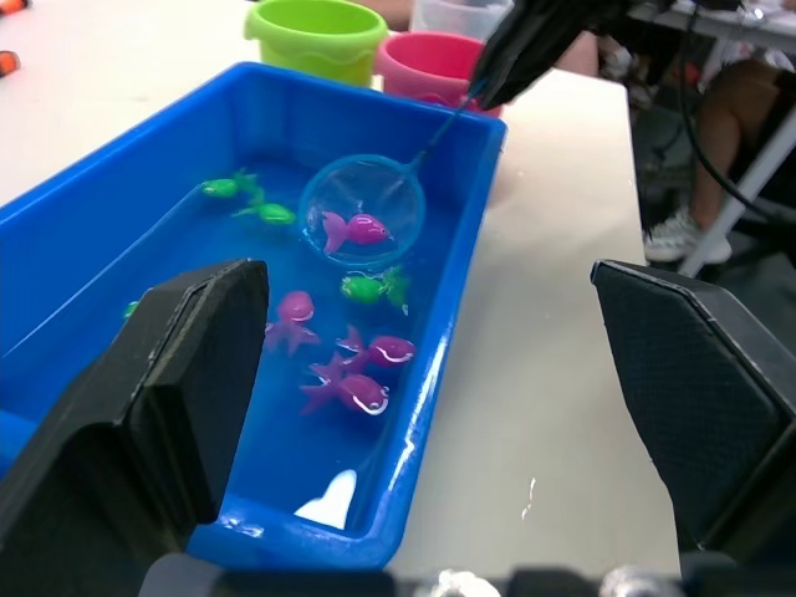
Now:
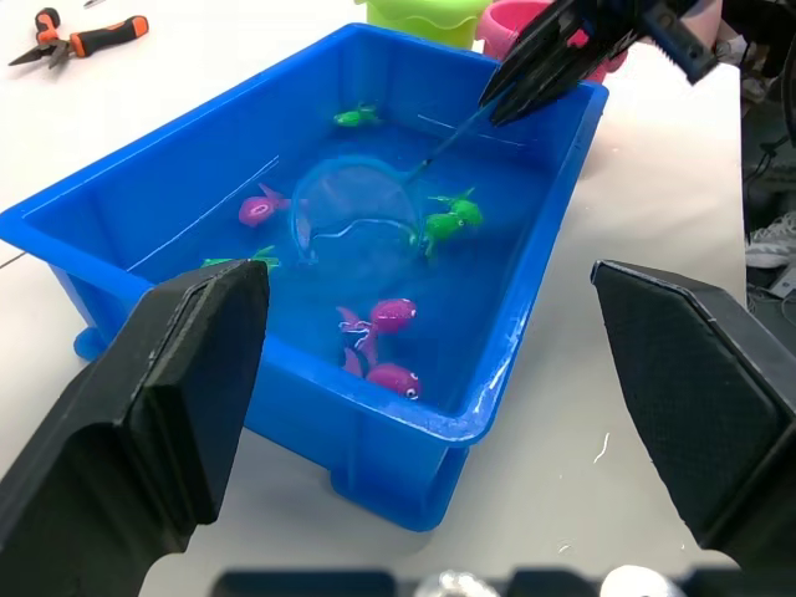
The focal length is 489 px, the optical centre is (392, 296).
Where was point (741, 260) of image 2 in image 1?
hidden
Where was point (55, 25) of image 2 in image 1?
out of view
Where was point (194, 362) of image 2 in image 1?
on the gripper
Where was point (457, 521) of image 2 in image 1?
out of view
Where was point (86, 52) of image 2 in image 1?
out of view
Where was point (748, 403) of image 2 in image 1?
on the gripper
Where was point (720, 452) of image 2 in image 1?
on the gripper
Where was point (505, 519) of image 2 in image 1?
out of view
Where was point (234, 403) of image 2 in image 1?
on the gripper
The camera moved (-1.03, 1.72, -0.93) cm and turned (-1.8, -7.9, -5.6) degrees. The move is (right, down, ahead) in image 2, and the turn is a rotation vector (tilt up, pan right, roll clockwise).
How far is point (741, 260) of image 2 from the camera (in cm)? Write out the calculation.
Match in image 1: hidden, so can't triangulate
Depth by eye ≈ 33.0 cm
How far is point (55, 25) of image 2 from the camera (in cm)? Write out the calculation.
Match in image 1: out of view, so can't triangulate
Depth by eye ≈ 47.9 cm
